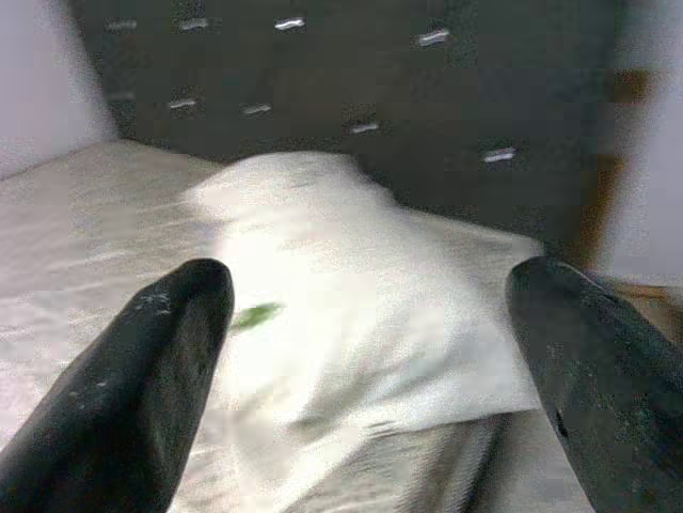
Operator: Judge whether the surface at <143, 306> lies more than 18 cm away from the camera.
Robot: No.
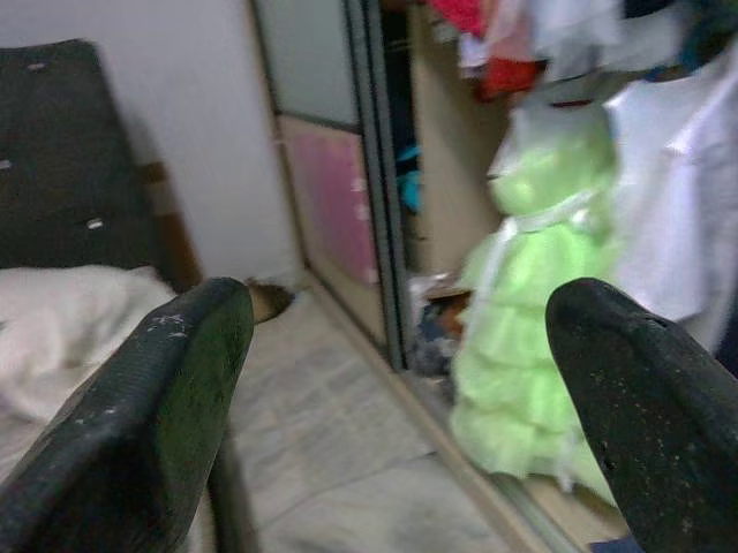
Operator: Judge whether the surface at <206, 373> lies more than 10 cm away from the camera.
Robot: No.
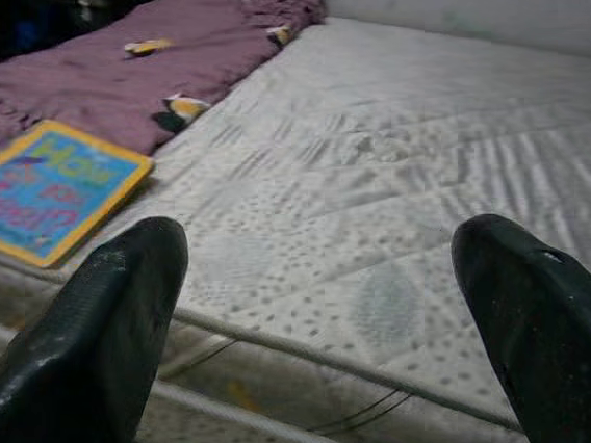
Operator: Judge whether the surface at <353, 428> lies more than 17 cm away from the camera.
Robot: Yes.
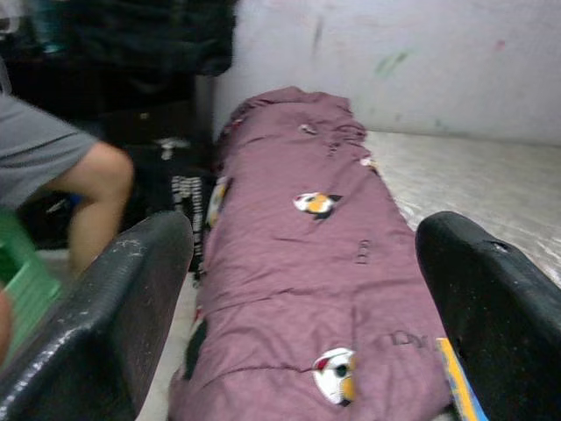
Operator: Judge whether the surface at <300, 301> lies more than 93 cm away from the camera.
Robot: No.
